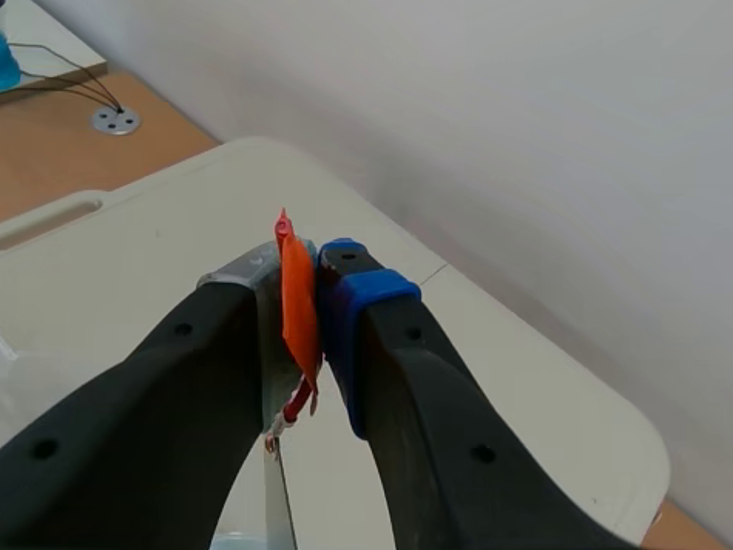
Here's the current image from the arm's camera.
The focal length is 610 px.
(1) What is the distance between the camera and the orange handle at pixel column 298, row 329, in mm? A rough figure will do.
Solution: 112 mm.
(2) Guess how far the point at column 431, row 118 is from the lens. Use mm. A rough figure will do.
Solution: 715 mm.
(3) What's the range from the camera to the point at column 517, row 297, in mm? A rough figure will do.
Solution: 770 mm.
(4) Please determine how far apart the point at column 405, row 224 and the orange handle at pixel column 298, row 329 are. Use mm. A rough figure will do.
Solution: 726 mm.
